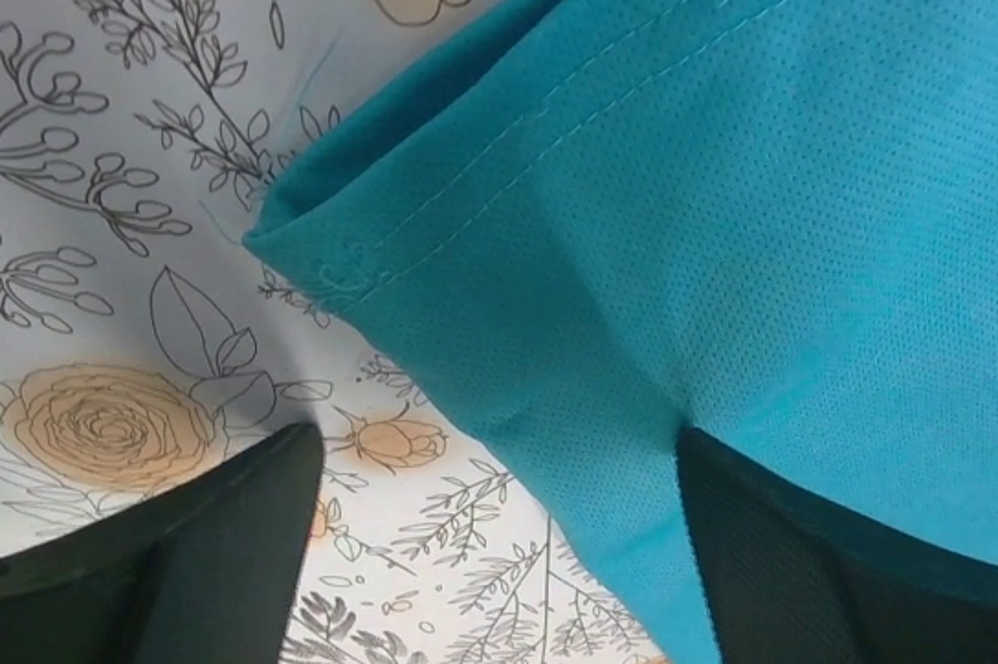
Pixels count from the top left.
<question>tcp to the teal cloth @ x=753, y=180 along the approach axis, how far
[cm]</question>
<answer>1.1cm</answer>
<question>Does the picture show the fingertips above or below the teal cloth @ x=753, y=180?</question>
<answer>below</answer>
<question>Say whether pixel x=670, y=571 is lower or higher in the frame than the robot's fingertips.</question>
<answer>lower</answer>
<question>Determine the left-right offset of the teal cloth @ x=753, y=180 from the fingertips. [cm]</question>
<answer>right 4.1cm</answer>
